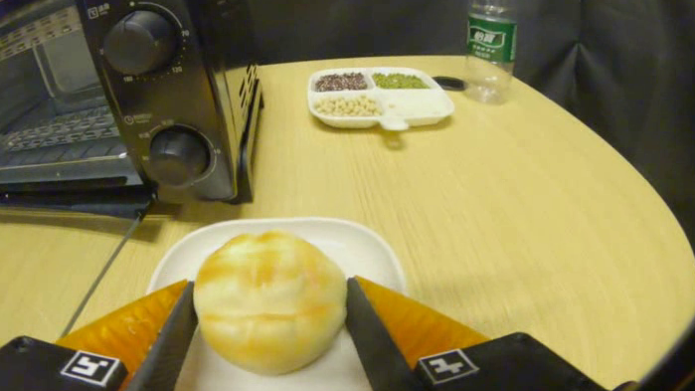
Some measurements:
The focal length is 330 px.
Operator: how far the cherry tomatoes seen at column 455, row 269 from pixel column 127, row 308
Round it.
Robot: I don't see the cherry tomatoes anywhere in the frame.
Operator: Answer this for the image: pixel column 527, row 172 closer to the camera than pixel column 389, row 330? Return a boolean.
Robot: False
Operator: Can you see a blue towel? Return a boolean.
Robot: False
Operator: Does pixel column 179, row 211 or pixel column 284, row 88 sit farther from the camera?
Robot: Pixel column 284, row 88 is the farther one.
